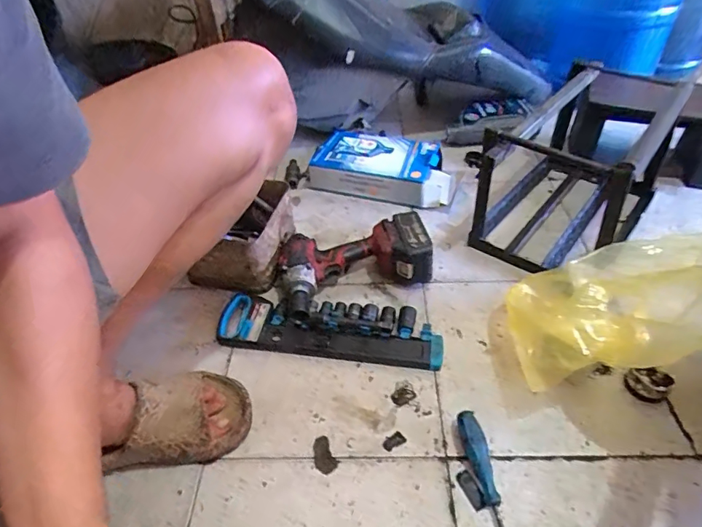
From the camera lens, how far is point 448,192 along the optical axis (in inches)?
35.37

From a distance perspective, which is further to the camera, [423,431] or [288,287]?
[288,287]

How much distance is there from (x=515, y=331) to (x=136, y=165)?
513 mm

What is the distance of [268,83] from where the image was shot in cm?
44.0

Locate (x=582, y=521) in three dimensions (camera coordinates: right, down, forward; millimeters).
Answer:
(253, 282, 507)

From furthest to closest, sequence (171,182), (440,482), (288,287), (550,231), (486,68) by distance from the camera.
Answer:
1. (486,68)
2. (550,231)
3. (288,287)
4. (440,482)
5. (171,182)

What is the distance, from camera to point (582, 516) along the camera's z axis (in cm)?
51.1

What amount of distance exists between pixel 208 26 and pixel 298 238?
0.838 metres

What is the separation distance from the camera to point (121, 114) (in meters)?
0.430

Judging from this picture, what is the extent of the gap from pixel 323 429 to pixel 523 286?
360 millimetres

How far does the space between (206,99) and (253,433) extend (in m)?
0.405

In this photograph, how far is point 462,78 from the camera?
3.334ft

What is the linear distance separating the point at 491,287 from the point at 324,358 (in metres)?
0.307

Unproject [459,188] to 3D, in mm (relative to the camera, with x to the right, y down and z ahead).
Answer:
(224, -156, 959)

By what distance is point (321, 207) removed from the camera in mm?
970

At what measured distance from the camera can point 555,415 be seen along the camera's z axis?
60.9 cm

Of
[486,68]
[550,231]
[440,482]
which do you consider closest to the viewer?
[440,482]

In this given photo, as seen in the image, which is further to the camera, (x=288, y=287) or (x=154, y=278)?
(x=288, y=287)

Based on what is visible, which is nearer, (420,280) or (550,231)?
(420,280)

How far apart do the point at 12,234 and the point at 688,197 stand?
1175mm

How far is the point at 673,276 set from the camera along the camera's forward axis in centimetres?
52.9

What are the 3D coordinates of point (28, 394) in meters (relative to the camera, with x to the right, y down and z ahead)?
(-0.200, 0.081, 0.288)

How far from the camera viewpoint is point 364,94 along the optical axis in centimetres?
100.1
